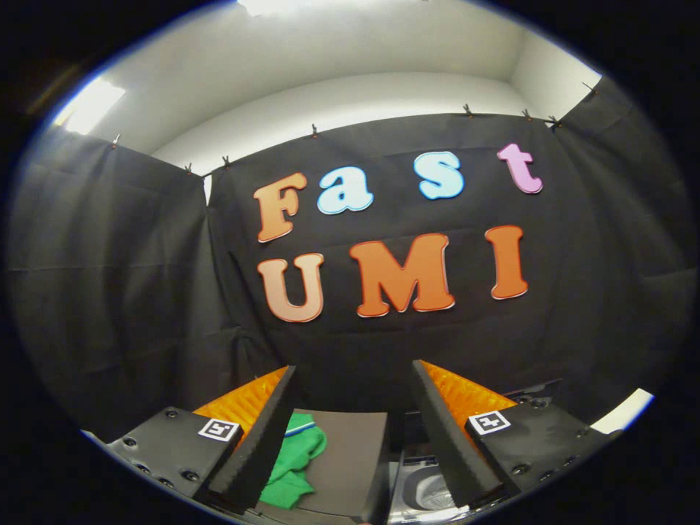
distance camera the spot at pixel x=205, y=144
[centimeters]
145.9 centimeters
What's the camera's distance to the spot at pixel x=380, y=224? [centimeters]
94.0 centimeters
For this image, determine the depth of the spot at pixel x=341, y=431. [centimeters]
34.4 centimeters
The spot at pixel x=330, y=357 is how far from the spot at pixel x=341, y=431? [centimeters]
60.9 centimeters
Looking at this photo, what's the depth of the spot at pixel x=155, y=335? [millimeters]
657 millimeters
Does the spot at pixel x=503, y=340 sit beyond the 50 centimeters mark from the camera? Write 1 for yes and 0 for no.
1
